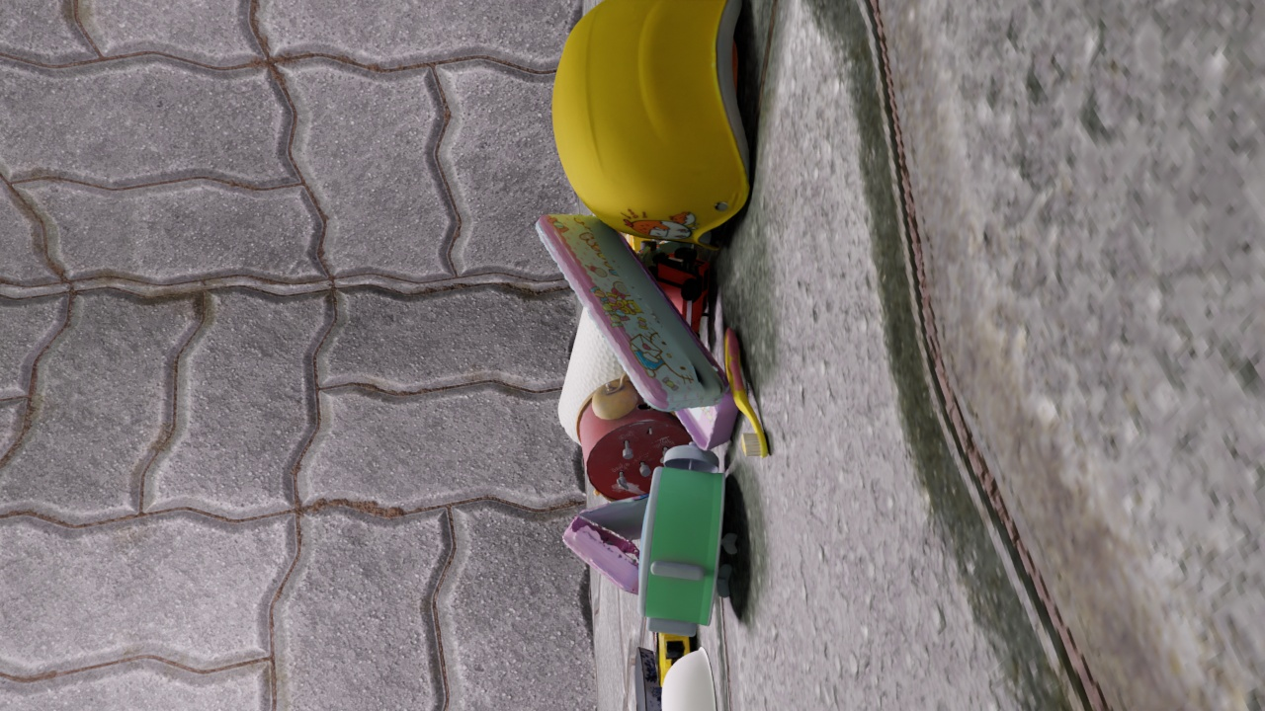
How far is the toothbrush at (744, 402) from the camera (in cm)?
66.0
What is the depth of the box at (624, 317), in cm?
73.5
